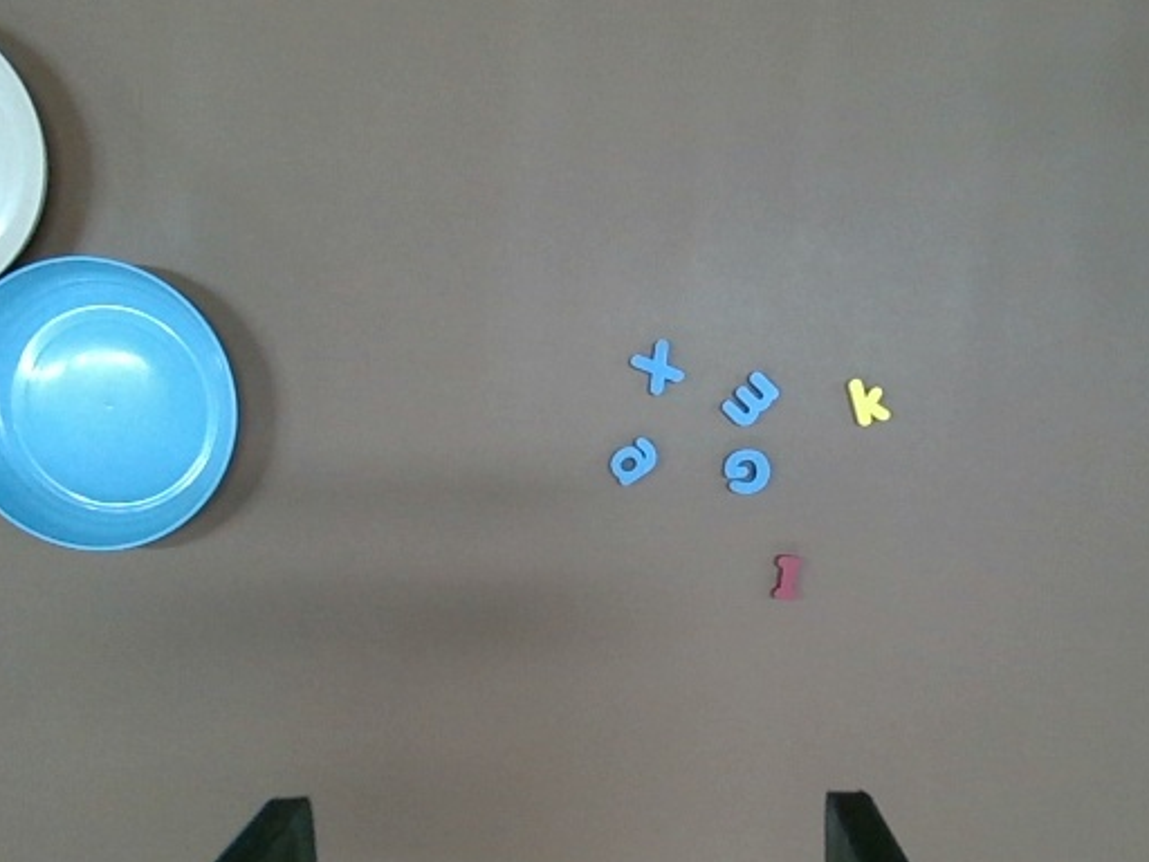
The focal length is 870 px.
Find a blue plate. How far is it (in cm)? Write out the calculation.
Pixel: (88, 391)
Edge pixels: (89, 259), (89, 548)
Span in pixels = 548 - 259 = 289 px
True span: about 19.7 cm
Depth = focal length * true span / span in pixels = 870 * 19.7 / 289 = 59.3 cm
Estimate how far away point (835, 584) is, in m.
0.627
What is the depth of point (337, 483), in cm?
61.6
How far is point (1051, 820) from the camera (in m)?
0.651
